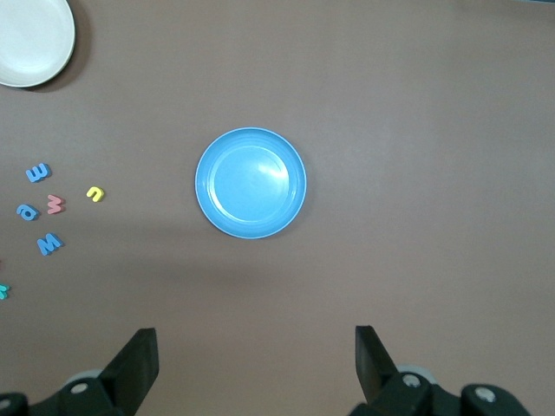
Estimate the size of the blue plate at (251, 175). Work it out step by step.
Actual size ≈ 19.7 cm
Opposite edges: (250, 127), (250, 238)
Size in the image = 238 − 127 = 111 px
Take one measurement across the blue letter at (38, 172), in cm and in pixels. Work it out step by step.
Actual size ≈ 4.2 cm
Opposite edges: (29, 177), (49, 167)
Size in the image = √((49 − 29)² + (177 − 167)²) = 22 px
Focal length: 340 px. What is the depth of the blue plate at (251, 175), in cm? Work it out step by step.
Depth = focal length × actual size ÷ size in the image = 340 × 19.7 ÷ 111 = 60.3 cm
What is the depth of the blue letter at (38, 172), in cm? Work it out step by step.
Depth = focal length × actual size ÷ size in the image = 340 × 4.2 ÷ 22 = 64.9 cm
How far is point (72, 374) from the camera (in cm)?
63.8
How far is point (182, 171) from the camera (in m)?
0.616
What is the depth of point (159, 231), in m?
0.623
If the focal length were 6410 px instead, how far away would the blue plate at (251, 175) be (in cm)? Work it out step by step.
Depth = focal length × actual size ÷ size in the image = 6410 × 19.7 ÷ 111 = 1137.6 cm
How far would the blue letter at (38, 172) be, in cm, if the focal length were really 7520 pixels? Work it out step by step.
Depth = focal length × actual size ÷ size in the image = 7520 × 4.2 ÷ 22 = 1435.6 cm
